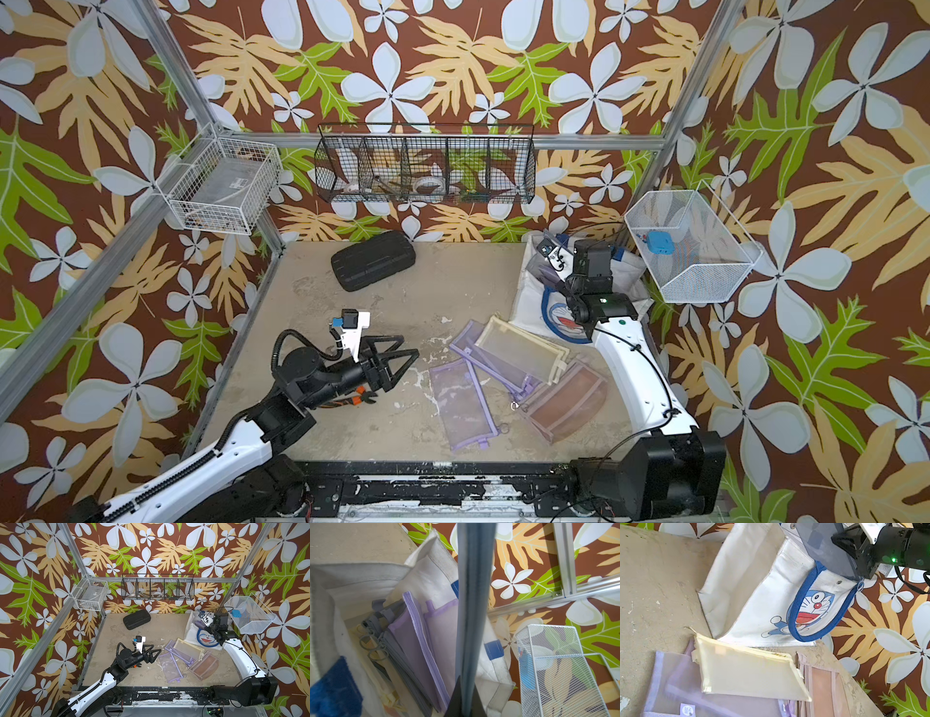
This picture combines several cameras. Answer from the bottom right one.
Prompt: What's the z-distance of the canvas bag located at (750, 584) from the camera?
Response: Looks like 0.447 m.

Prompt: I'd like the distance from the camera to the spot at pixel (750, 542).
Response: The camera is 0.458 m from the spot at pixel (750, 542).

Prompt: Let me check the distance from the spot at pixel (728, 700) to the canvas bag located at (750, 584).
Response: It comes to 0.191 m.

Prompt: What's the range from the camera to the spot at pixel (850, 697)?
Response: Roughly 0.606 m.

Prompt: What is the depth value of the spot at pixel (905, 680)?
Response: The spot at pixel (905, 680) sits about 0.652 m away.

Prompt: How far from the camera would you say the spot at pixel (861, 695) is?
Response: That's 0.640 m.

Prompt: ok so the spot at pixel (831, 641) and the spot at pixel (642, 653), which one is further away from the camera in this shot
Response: My answer is the spot at pixel (831, 641).

